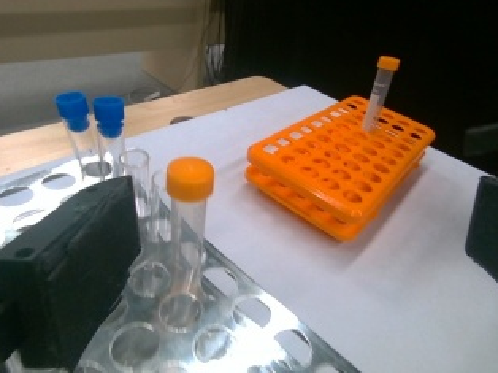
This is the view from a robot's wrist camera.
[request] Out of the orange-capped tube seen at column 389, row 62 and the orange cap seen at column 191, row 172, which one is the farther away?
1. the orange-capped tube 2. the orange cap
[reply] 1
